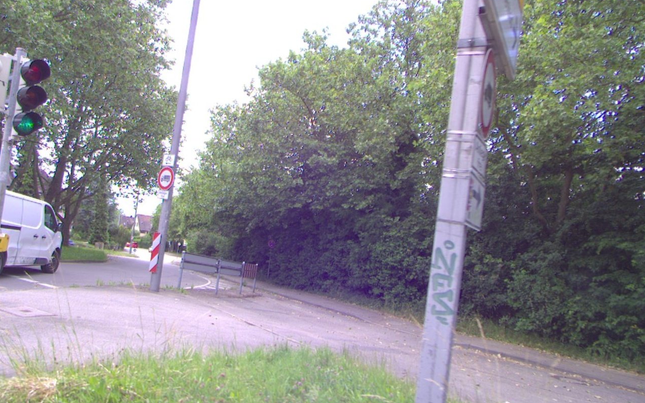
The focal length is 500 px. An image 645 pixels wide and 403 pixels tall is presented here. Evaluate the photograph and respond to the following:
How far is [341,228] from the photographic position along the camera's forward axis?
23.7 metres

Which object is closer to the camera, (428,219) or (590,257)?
(590,257)

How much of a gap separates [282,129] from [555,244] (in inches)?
563

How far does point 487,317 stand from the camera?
59.5 ft

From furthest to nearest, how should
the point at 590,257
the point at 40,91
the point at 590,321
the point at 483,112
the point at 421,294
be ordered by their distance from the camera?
the point at 421,294 → the point at 590,257 → the point at 590,321 → the point at 40,91 → the point at 483,112

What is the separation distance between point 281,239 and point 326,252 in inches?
155

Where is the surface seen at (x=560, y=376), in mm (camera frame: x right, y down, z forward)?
(5119, 3617, 10751)

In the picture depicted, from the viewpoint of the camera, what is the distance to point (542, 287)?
14.7 metres

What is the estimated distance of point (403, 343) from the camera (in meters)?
12.4

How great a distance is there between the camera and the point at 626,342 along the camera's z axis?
12.7 m

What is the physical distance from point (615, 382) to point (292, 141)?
14903 millimetres

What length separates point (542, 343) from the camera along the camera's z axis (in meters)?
14.4

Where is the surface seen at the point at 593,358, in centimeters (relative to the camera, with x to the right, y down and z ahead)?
(709, 399, 1316)

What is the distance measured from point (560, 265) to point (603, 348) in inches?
112

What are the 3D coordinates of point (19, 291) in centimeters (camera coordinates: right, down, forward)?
(-597, 170, 944)

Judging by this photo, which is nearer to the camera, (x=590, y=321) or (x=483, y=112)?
(x=483, y=112)

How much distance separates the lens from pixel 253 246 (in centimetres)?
3203

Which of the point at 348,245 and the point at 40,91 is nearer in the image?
the point at 40,91

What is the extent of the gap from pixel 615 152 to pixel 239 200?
2199 cm

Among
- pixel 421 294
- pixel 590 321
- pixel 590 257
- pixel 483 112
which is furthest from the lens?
pixel 421 294

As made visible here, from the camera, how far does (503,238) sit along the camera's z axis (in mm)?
17148

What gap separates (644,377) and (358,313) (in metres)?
8.97

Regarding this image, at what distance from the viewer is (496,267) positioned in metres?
16.5
